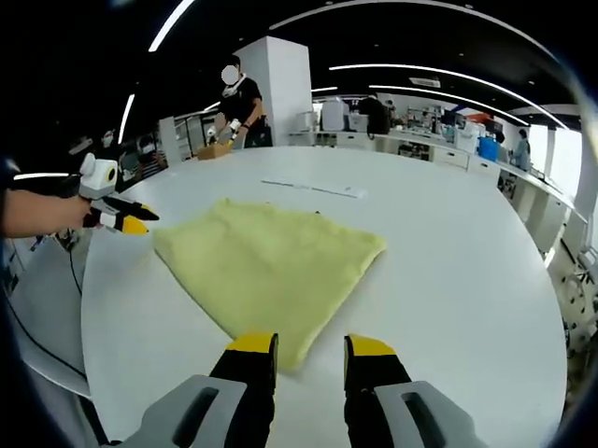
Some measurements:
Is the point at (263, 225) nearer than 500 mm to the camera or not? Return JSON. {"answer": true}
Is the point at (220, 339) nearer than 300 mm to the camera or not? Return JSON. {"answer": true}
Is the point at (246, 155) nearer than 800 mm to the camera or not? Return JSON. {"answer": false}
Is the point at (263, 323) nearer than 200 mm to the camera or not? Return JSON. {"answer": true}
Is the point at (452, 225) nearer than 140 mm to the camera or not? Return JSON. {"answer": false}
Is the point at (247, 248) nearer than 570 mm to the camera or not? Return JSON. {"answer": true}
